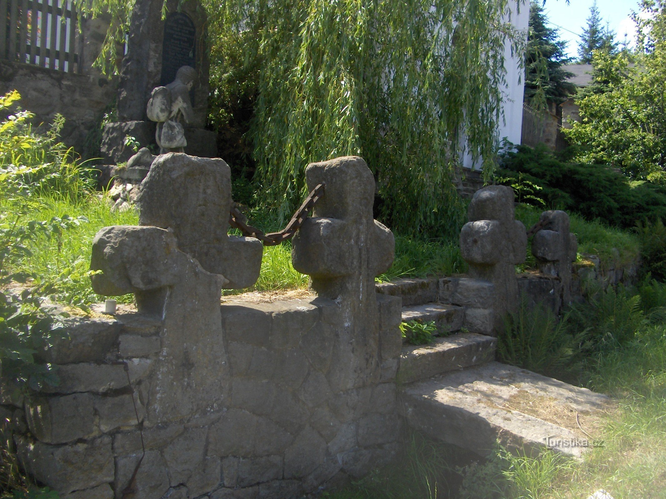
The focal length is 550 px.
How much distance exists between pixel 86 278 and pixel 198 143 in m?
4.64

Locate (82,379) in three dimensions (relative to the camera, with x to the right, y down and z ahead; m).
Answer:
(-1.02, 0.53, 2.25)

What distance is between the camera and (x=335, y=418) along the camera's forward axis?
10.7ft

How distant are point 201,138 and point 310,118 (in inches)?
90.1

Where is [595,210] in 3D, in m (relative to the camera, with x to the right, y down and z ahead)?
(5.08, -0.76, 10.70)

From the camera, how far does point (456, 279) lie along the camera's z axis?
4.92 m

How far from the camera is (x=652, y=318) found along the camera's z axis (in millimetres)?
6223

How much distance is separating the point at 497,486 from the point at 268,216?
3.89 meters

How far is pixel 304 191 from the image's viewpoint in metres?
5.60

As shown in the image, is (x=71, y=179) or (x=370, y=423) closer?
(x=370, y=423)

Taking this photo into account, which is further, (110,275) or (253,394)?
(253,394)

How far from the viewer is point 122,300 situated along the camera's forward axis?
311 centimetres

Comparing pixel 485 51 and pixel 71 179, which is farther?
pixel 485 51

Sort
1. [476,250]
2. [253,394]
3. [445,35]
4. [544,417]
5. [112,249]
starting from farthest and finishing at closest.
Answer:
1. [445,35]
2. [476,250]
3. [544,417]
4. [253,394]
5. [112,249]

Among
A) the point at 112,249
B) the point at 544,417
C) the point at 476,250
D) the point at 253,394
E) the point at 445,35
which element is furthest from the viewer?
the point at 445,35

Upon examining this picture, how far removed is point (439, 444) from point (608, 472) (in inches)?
39.7

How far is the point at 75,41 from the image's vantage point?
7953mm

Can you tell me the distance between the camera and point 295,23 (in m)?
6.50

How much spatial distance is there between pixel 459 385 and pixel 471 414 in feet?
1.86

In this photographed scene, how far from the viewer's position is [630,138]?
13906 millimetres

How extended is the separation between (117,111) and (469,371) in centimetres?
555

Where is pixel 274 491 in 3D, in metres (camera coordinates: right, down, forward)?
(-0.31, 1.30, 2.97)

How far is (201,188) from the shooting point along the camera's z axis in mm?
2607
